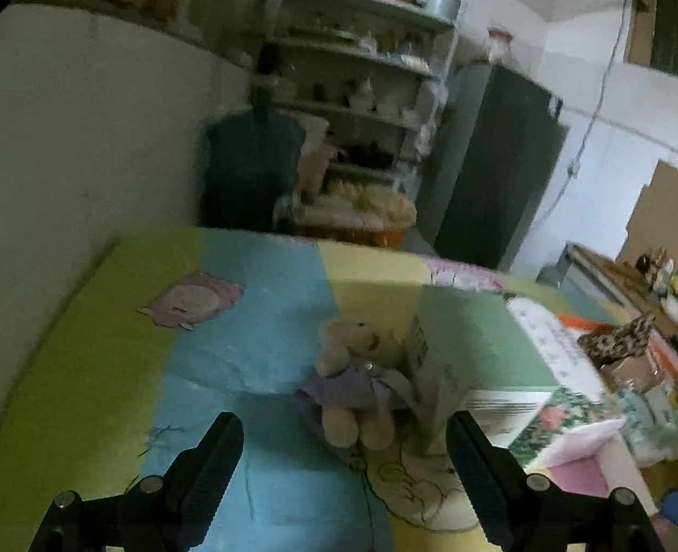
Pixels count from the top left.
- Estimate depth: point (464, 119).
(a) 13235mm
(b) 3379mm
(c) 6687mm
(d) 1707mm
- (d)
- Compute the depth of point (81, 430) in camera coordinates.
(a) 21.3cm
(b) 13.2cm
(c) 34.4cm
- (b)
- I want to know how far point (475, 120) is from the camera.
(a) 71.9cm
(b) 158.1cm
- (b)
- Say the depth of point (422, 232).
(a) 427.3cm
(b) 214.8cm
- (b)
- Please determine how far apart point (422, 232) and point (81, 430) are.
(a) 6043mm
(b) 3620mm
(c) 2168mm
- (c)
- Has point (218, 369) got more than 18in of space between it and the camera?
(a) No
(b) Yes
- (a)
